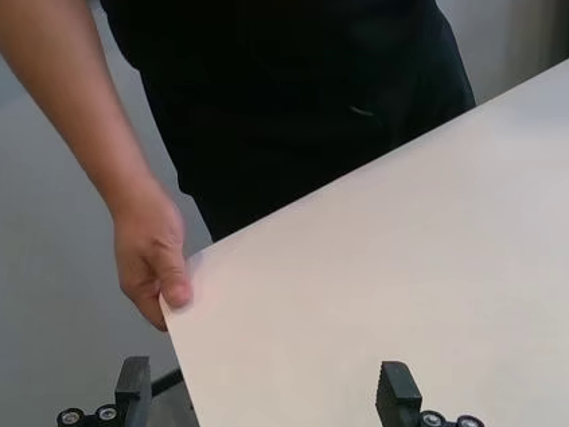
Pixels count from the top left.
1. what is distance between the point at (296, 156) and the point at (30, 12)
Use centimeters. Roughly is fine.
29
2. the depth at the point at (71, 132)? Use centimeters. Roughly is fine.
41
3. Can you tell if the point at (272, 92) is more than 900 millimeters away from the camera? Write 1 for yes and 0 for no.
0
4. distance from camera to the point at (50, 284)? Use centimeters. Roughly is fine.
122
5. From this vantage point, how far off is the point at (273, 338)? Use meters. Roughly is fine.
0.32
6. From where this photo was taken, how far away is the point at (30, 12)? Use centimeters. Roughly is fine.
40
